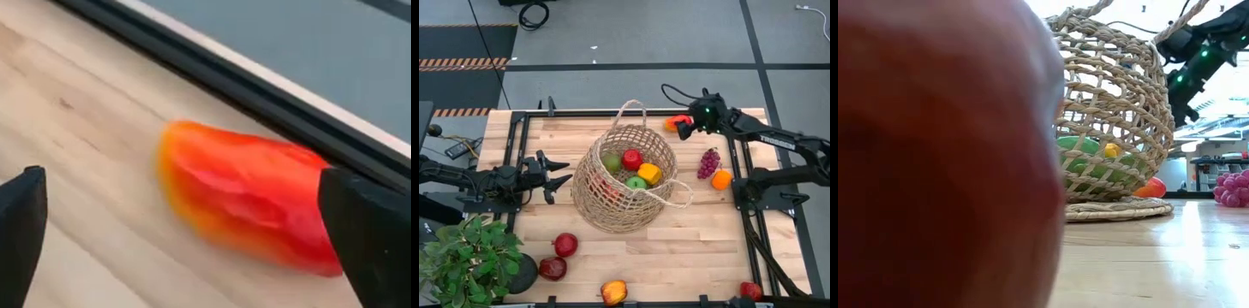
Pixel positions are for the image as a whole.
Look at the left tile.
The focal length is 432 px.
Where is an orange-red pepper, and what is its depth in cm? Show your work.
Pixel: (251, 195)
Edges: (239, 250), (269, 138)
Apparent size = sqrt((269 - 239)^2 + (250 - 138)^2) = 116 px
True size ≈ 6.2 cm
Distance = focal length * true size / apparent size = 432 * 6.2 / 116 = 23.1 cm
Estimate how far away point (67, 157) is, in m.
0.293
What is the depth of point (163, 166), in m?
0.246
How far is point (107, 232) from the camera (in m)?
0.264
